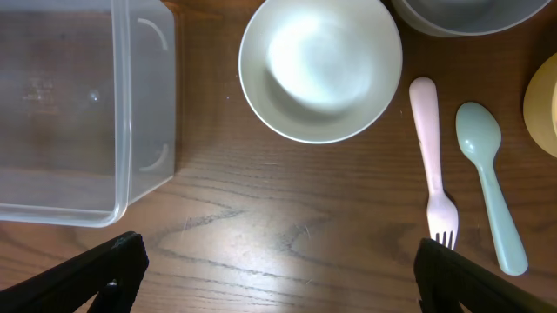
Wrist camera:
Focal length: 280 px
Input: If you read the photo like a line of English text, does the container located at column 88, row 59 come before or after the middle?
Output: before
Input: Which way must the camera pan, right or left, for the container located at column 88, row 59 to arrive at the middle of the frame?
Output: left
